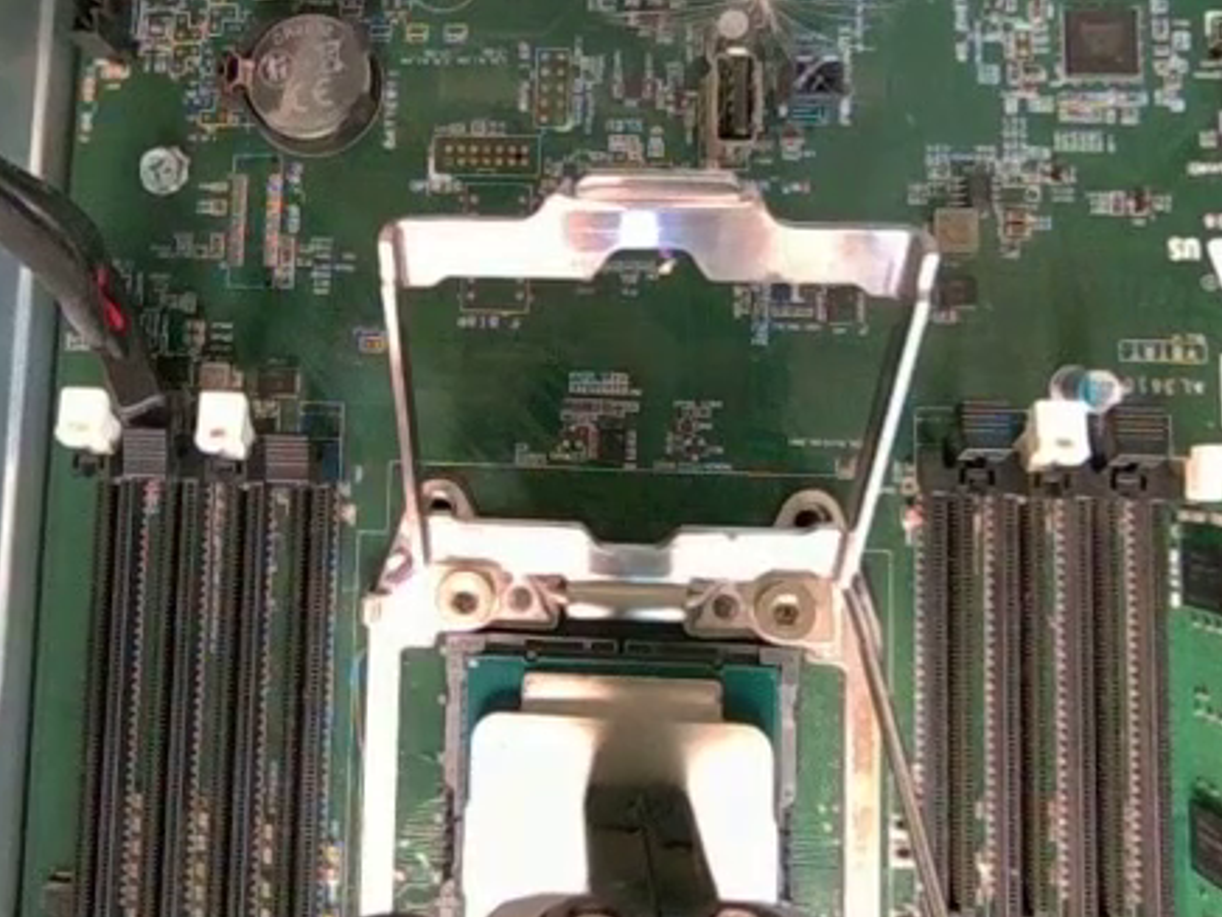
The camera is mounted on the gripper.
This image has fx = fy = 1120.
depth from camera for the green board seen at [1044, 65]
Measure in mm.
171mm.
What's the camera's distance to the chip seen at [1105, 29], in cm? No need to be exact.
The depth is 17cm.
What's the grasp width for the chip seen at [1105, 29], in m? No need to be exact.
0.01m, roughly.
